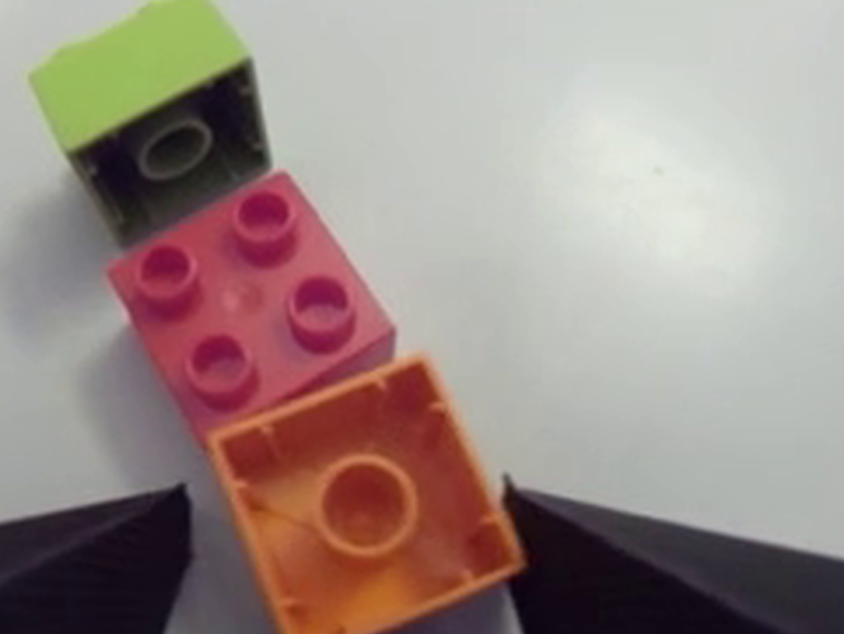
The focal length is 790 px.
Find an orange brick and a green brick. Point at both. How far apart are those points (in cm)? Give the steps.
Orange brick: at (358, 506), depth ≈ 10.1 cm
Green brick: at (159, 92), depth ≈ 11.3 cm
Offset across the image ≈ 6.4 cm
Depth offset = 11.3 - 10.1 = 1.2 cm
Distance = √(offset across the image² + depth offset²) = √(6.4² + 1.2²) = 6.5 cm
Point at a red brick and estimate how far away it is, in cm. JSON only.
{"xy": [253, 306], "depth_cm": 11.2}
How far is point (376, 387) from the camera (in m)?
0.103
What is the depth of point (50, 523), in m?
0.079
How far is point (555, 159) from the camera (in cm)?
14.2
